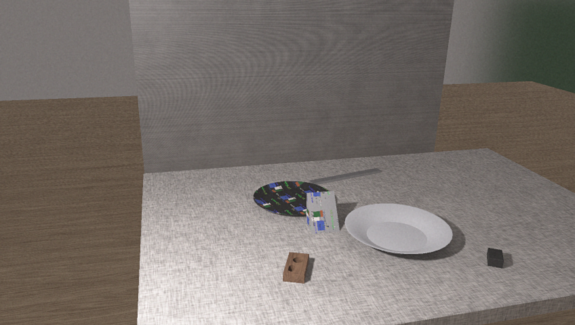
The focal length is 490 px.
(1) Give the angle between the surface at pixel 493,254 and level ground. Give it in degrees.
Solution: Approximately 1°.
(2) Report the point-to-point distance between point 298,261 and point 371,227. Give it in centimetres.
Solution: Approximately 18.9 cm.
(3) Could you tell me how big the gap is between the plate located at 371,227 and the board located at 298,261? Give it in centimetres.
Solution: Approximately 9.0 cm.
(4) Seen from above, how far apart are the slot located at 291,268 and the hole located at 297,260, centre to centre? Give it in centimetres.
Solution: Approximately 2.6 cm.
